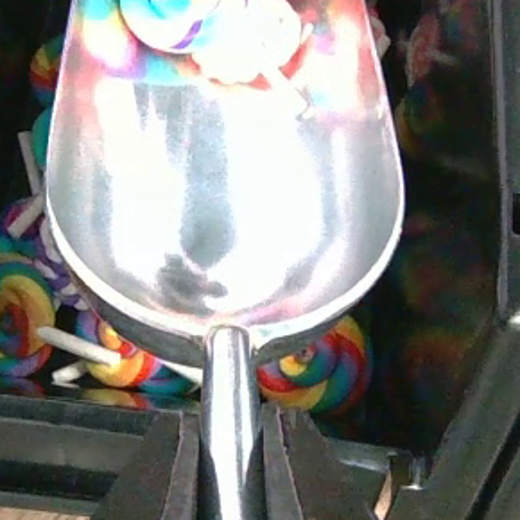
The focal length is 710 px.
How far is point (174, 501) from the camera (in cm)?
6.8
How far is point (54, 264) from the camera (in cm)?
16.4
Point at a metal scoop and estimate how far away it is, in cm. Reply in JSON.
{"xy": [223, 219], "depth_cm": 11.4}
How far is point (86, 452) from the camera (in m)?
0.13
